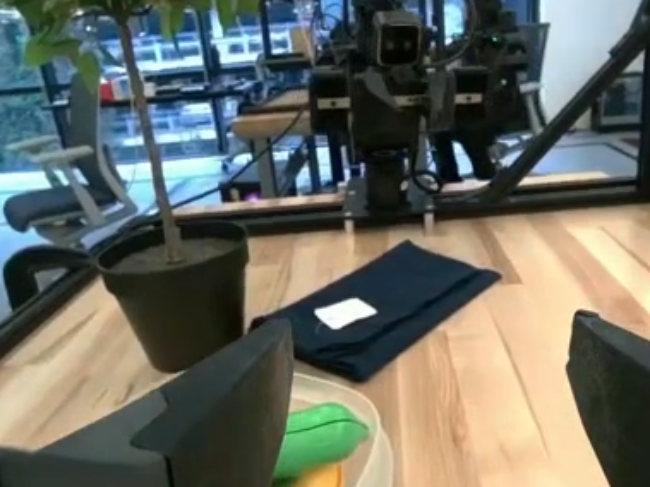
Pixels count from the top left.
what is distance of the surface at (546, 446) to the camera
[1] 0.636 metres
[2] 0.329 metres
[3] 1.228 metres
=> 2
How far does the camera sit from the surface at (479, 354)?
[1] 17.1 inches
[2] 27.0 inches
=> 1
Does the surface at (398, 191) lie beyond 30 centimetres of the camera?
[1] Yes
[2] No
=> 1
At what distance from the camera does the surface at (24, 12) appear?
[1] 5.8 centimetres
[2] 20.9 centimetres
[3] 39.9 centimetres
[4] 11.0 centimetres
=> 3
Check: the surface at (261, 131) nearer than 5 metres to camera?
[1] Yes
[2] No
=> 1
